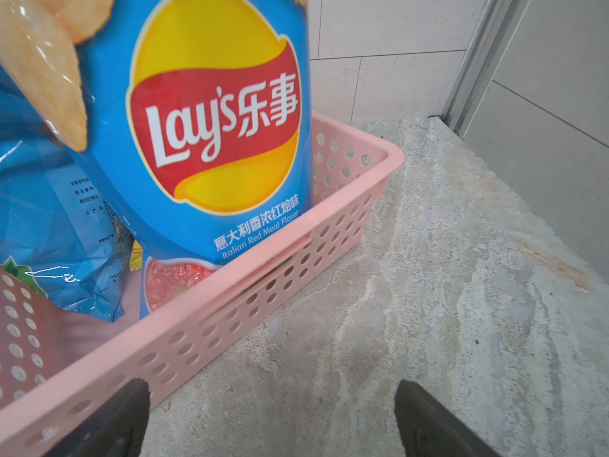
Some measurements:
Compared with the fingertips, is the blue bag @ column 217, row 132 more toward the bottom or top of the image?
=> Top
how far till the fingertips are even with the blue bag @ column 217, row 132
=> 2.2 inches
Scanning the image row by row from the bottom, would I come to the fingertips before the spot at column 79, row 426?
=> No
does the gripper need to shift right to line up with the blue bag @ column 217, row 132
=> No
